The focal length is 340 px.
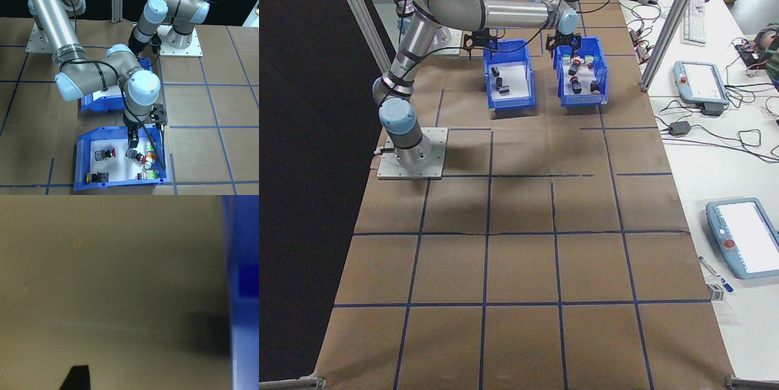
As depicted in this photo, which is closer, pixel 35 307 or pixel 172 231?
pixel 172 231

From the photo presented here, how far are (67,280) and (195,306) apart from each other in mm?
100

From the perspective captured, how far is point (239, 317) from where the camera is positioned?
9.4 cm

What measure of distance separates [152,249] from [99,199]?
0.050m

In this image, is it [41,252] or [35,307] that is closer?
[41,252]

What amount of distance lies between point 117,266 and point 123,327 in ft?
0.176

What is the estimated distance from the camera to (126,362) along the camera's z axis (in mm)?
290

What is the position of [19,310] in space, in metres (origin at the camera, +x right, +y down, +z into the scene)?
(-0.090, 0.014, 0.287)

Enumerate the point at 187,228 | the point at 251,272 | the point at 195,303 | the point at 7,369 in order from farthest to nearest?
the point at 7,369 > the point at 195,303 > the point at 187,228 > the point at 251,272

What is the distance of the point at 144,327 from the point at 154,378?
0.165 feet

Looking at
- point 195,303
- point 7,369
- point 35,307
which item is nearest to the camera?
point 195,303

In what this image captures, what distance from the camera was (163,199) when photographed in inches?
8.59

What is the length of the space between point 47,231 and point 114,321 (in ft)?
0.282

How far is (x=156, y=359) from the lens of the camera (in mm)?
282

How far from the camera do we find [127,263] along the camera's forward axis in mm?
246

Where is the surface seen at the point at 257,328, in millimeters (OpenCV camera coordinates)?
(37, 10, 94)

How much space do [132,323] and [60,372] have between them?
0.291 feet

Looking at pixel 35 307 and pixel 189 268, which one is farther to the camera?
pixel 35 307

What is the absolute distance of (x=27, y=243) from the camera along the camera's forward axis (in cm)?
25.6

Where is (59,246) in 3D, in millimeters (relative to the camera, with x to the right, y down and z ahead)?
(-52, -34, 252)

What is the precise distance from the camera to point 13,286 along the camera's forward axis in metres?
0.277

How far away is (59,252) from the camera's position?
25.4 cm

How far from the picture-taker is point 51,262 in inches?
10.20
